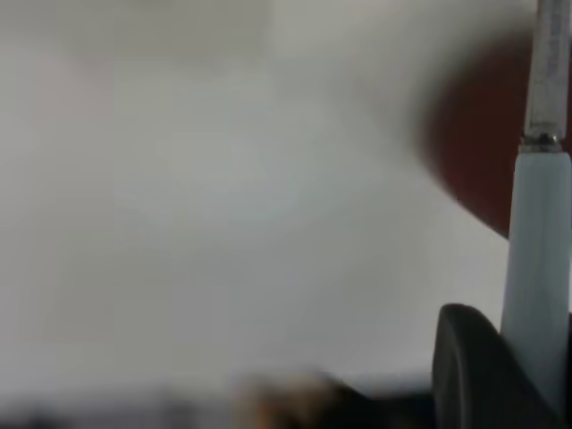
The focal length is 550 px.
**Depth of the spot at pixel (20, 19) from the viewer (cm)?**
Approximately 18.1 cm.

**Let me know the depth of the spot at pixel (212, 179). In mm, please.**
Approximately 259 mm.

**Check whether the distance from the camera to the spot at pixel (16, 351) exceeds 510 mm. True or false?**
False.

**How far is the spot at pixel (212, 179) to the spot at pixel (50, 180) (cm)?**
Approximately 7.0 cm.

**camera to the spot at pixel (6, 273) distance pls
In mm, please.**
Approximately 247 mm.

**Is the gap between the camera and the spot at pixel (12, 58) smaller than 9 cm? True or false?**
False.

